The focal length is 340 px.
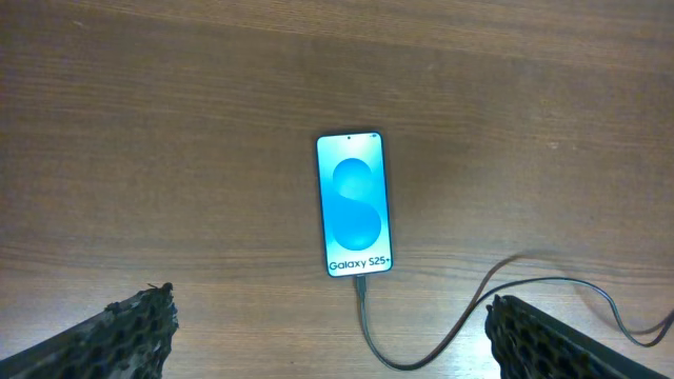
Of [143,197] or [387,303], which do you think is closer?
[143,197]

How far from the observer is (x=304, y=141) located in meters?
0.382

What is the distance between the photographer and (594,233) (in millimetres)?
430

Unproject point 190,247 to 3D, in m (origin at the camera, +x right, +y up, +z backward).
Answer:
(-0.160, -0.063, -0.368)

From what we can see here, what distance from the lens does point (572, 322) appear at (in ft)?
1.408

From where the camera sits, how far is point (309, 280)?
0.385 meters

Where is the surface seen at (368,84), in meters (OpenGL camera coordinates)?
(0.035, 0.120, -0.390)

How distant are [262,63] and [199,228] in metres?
0.193

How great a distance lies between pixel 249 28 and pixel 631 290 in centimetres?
57.2

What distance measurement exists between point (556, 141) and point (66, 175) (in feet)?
1.835

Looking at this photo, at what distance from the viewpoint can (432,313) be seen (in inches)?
15.94

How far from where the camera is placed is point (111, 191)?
1.172ft

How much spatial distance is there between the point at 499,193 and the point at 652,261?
0.770ft

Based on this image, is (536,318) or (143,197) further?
(143,197)

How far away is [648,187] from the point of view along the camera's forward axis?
43.9 centimetres

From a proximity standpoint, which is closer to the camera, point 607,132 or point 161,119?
point 161,119

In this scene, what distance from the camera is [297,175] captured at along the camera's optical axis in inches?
15.03

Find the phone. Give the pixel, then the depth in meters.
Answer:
[354, 205], 0.382 meters
